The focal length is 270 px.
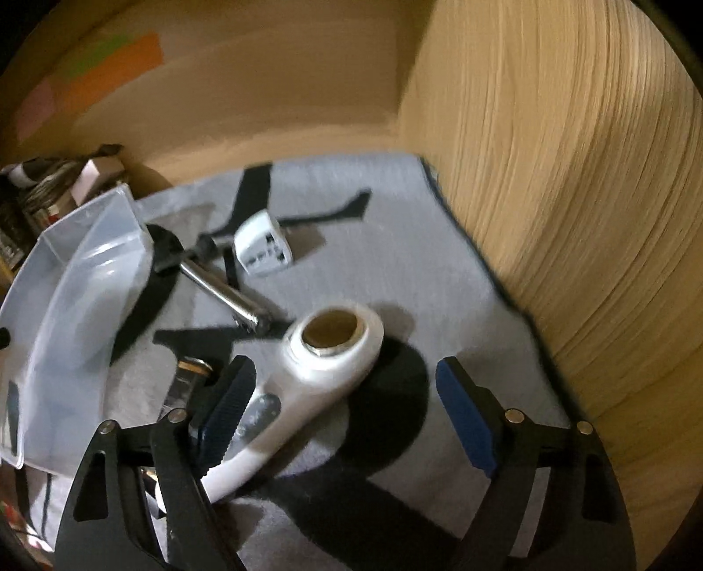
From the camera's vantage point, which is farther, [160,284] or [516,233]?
[160,284]

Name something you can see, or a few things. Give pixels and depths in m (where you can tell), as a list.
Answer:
- round metal ring (331,331)
- white plug adapter (263,246): 0.183 m
- wooden side panel (571,219): 0.099 m
- metal cylinder (224,294): 0.176 m
- brass ring (193,367)

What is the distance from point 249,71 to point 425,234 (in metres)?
0.31

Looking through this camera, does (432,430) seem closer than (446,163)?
Yes

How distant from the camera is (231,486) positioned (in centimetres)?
10.0

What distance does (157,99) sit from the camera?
0.776 feet

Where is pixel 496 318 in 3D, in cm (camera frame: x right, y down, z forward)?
(9.8, 1.7, 15.6)

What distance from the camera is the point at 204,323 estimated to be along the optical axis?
17.3 centimetres

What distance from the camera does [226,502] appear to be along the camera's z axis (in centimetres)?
9.7

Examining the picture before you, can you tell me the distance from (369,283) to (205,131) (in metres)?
0.33

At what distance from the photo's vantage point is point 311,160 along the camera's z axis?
0.30 metres

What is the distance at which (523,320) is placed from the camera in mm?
149

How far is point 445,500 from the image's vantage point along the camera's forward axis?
0.311 ft

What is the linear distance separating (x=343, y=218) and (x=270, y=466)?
203 mm

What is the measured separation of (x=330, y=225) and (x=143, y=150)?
340mm

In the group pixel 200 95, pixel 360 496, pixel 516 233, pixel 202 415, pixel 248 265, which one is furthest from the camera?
pixel 200 95

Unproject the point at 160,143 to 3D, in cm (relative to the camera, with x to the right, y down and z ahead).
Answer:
(-27.6, -22.1, 28.8)

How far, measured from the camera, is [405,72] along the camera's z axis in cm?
24.3
